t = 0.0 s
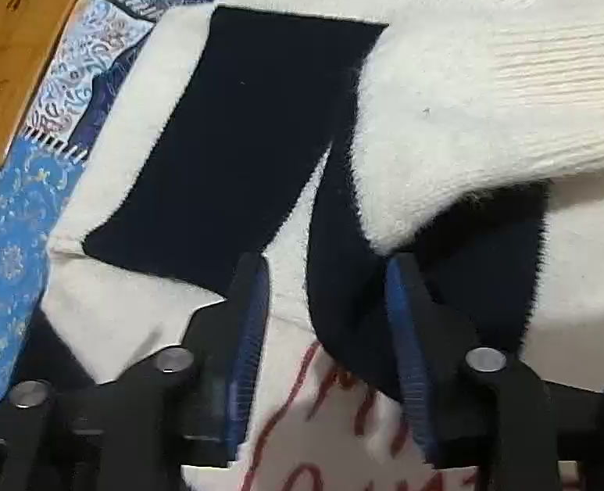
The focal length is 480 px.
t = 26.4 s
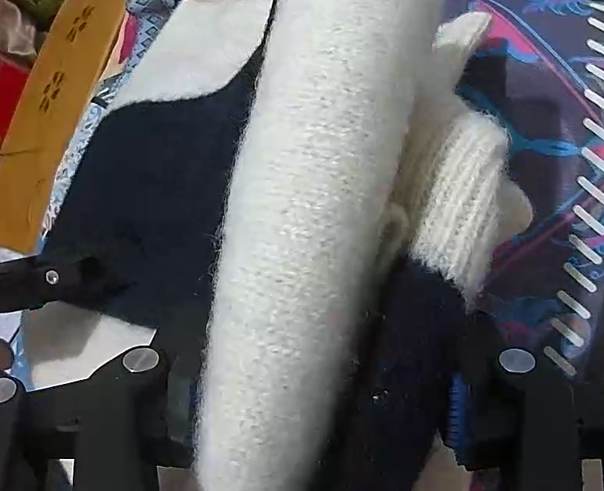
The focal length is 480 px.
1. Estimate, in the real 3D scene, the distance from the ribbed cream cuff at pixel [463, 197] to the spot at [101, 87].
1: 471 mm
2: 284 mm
1
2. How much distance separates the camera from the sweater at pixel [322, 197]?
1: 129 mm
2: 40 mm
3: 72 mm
3
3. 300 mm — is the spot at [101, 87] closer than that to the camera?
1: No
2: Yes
1
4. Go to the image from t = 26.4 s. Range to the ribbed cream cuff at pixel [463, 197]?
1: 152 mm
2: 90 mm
2
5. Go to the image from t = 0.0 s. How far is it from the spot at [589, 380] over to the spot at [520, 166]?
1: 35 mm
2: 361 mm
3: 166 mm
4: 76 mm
4
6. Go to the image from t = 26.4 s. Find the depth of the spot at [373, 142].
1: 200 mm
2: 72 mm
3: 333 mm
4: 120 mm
2
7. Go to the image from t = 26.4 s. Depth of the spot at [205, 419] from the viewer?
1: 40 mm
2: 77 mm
2
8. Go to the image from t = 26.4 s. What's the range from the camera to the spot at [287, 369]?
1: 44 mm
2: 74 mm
2
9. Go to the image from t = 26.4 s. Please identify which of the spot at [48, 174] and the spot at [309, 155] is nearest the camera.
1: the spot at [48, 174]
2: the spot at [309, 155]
2
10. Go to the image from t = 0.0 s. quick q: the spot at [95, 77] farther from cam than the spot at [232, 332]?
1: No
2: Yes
2
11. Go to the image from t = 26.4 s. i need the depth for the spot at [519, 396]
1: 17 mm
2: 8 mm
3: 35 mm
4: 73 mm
4
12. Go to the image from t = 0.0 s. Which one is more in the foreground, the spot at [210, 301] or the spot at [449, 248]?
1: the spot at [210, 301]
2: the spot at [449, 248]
2
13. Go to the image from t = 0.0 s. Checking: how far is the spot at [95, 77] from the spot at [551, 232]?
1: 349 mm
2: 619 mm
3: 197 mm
1
